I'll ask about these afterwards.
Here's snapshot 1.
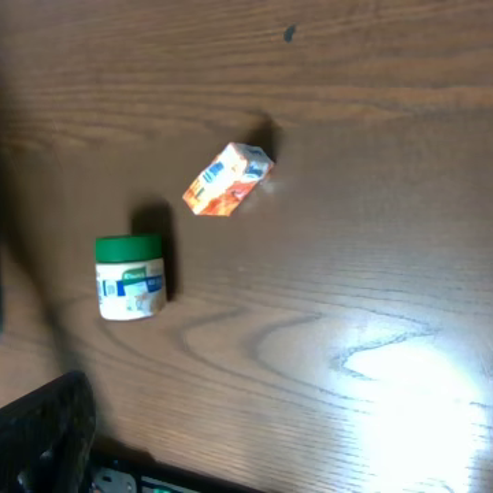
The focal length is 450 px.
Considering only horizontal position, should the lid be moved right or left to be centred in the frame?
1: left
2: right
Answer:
2
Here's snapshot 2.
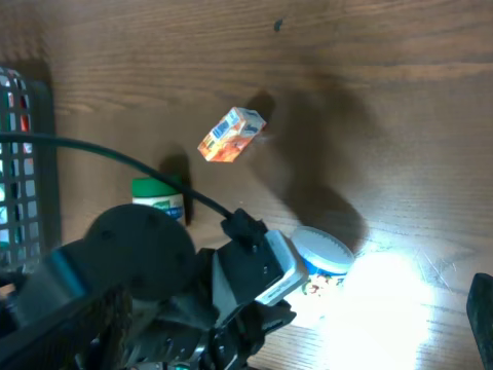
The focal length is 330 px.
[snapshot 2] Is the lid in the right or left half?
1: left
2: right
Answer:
2
